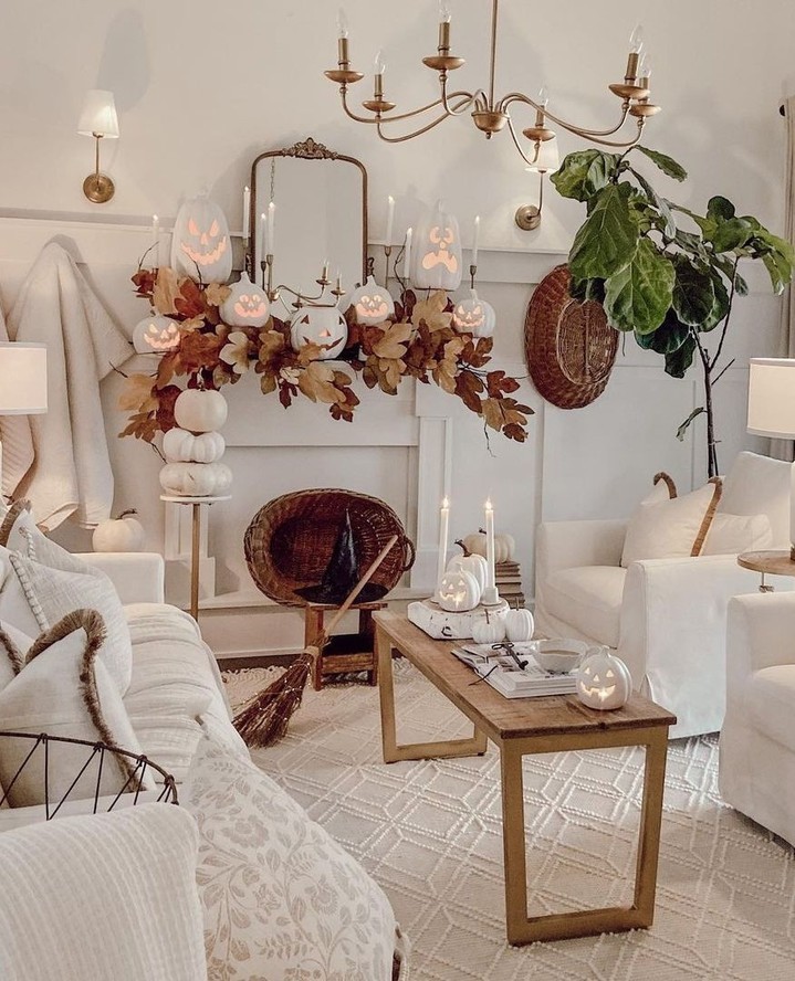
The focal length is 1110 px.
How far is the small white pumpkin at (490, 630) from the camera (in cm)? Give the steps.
Opposite edges: (471, 630), (505, 630)
True size ~ 8.8 cm
Size in the image = 505 - 471 = 34 px
Distance from the camera = focal length * true size / size in the image = 1110 * 8.8 / 34 = 287.3 cm
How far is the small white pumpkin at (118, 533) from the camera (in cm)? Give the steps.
Opposite edges: (92, 533), (145, 534)
True size ~ 18.8 cm
Size in the image = sqrt((145 - 92)**2 + (534 - 533)**2) = 53 px
Distance from the camera = focal length * true size / size in the image = 1110 * 18.8 / 53 = 393.7 cm
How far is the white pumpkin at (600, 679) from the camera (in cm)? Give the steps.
Opposite edges: (604, 647), (604, 711)
True size ~ 13.9 cm
Size in the image = 711 - 647 = 64 px
Distance from the camera = focal length * true size / size in the image = 1110 * 13.9 / 64 = 241.1 cm
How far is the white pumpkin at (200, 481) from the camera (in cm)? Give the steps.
Opposite edges: (159, 479), (232, 479)
True size ~ 26.6 cm
Size in the image = 232 - 159 = 73 px
Distance from the camera = focal length * true size / size in the image = 1110 * 26.6 / 73 = 404.5 cm
